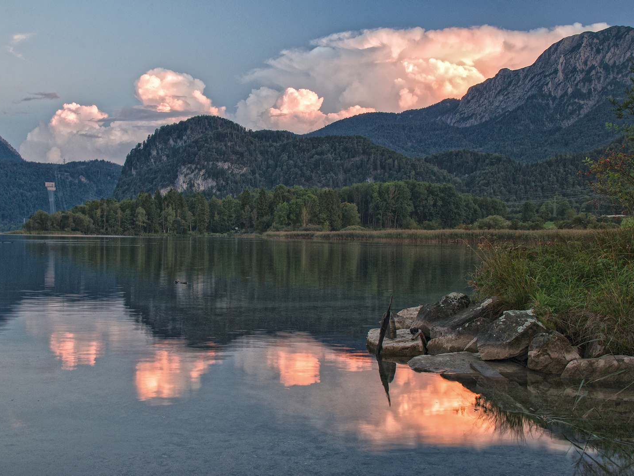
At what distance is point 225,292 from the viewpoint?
25.2m

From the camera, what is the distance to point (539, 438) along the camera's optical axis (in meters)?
7.51

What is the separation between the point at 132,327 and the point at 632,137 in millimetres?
22225

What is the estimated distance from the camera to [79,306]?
2019 cm

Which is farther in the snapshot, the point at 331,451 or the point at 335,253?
the point at 335,253

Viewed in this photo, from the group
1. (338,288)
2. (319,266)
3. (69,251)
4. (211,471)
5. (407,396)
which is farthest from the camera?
(69,251)

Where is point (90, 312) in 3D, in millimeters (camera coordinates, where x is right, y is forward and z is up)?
(-8950, 18718, -2940)

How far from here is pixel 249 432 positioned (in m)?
7.35

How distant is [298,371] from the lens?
36.0 feet

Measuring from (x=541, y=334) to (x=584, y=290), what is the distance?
6.83ft

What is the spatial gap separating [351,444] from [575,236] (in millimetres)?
14388

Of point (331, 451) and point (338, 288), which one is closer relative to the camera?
point (331, 451)

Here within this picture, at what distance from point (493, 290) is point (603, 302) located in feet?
12.1

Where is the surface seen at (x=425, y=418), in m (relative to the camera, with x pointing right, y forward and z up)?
(1.88, 8.31, -3.12)

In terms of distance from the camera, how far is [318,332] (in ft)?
51.2

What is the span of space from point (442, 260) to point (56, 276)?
3678cm

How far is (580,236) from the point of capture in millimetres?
18175

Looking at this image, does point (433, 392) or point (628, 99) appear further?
point (628, 99)

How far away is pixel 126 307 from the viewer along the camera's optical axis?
1993cm

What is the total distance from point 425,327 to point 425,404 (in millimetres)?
6037

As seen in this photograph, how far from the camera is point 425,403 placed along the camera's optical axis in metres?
9.05

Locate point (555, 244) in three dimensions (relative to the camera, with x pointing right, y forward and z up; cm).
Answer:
(807, 1640, -22)

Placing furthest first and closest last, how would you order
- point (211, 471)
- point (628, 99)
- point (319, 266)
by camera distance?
point (319, 266) → point (628, 99) → point (211, 471)
